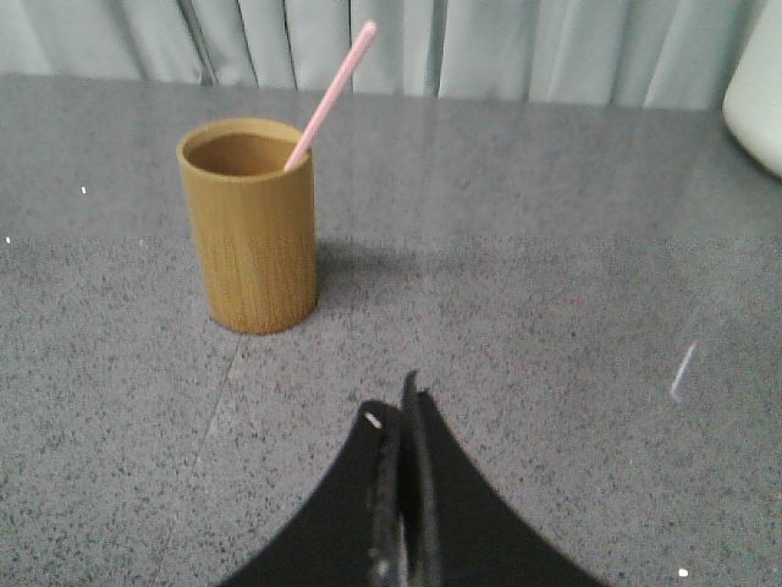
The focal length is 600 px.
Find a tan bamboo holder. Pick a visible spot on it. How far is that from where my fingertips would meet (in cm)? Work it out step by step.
Where the fingertips would meet: at (402, 444), depth ≈ 11.7 cm
Tan bamboo holder: at (251, 225), depth ≈ 36.6 cm
Ahead = object depth − fingertip depth = 36.6 − 11.7 = 24.9 cm
Right of the fingertips ≈ -8.6 cm
Down from the fingertips ≈ -6.5 cm
Distance = √(ahead² + right² + down²) = √(24.9² + (-8.6)² + (-6.5)²) = 27.1 cm
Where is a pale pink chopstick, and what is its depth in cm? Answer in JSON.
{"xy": [331, 93], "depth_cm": 33.9}
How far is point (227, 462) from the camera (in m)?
0.35
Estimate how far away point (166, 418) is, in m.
0.37
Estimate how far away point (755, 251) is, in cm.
52.4
